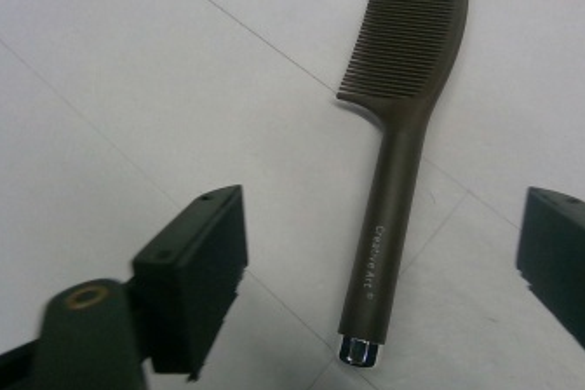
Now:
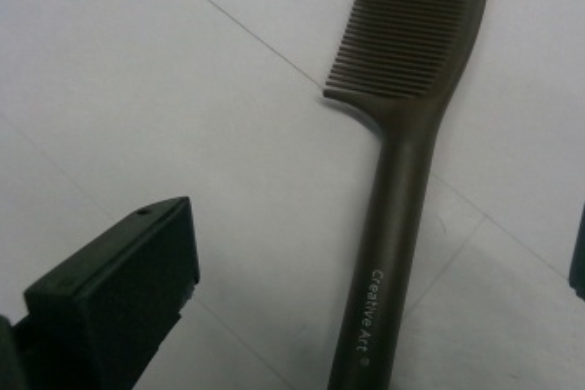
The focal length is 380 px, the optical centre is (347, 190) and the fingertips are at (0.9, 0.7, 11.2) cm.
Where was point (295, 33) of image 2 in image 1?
[313, 51]
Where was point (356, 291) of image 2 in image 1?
[363, 243]
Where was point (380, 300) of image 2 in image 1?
[382, 249]
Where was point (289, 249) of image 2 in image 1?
[310, 219]
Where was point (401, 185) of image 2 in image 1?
[398, 163]
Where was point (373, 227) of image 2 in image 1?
[376, 194]
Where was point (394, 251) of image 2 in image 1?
[393, 212]
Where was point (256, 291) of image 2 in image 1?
[284, 253]
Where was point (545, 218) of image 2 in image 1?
[517, 193]
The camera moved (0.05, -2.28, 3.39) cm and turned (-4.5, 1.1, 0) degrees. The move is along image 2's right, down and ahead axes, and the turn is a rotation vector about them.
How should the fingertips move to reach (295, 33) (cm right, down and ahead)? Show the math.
Match in image 1: (313, 51)
Lens distortion: small
With the camera's turn undone = (313, 51) rotated by (4.5, -1.1, 0) degrees = (304, 16)
Parallax in y = 16 - 33 = -17 px
Pixels from centre = 16 - 190 = -174 px
Depth = (focal length × move down - pixels from centre × move ahead) / parallax = (380 × (-2.28) - (-174) × 3.39) / (-17) = (-866.4 - (-589.86)) / (-17) = -276.54 / (-17) = 16.3 cm
Right of the camera = (x - centre x) × depth / focal length = (295 - 347) × 16.3 / 380 = -2.2 cm
Down from the camera = (y - centre y) × depth / focal length = (33 - 190) × 16.3 / 380 = -6.7 cm
From the fingertips = (right, down, depth) - fingertips = (-2.2, -6.7, 16.3) - (0.9, 0.7, 11.2) = (-3.1, -7.4, 5.1) cm
Would closing now pinch that exact spot? no
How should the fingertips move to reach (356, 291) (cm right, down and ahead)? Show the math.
Match in image 1: (363, 243)
Lens distortion: small
With the camera's turn undone = (363, 243) rotated by (4.5, -1.1, 0) degrees = (356, 213)
Parallax in y = 213 - 291 = -78 px
Pixels from centre = 213 - 190 = 23 px
Depth = (focal length × move down - pixels from centre × move ahead) / parallax = (380 × (-2.28) - 23 × 3.39) / (-78) = (-866.4 - 77.97) / (-78) = -944.37 / (-78) = 12.1 cm
Right of the camera = (x - centre x) × depth / focal length = (356 - 347) × 12.1 / 380 = 0.3 cm
Down from the camera = (y - centre y) × depth / focal length = (291 - 190) × 12.1 / 380 = 3.2 cm
From the fingertips = (right, down, depth) - fingertips = (0.3, 3.2, 12.1) - (0.9, 0.7, 11.2) = (-0.6, 2.5, 0.9) cm
Would closing now pinch that exact spot? no
